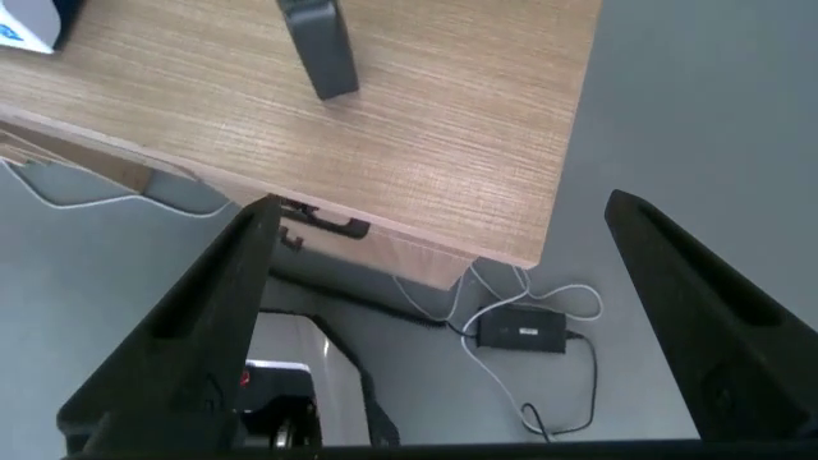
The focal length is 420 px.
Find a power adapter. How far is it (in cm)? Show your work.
Location: (515, 327)
Opposite edges: (478, 325), (566, 332)
Span in the image = √((566 - 478)² + (332 - 325)²) = 88 px
Real span ≈ 20.6 cm
Distance = focal length × real span / span in the image = 420 × 20.6 / 88 = 98.3 cm
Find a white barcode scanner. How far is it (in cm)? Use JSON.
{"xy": [46, 21], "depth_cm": 32.3}
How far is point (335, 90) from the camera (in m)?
0.312
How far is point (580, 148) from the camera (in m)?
1.109
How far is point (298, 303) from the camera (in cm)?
101.3
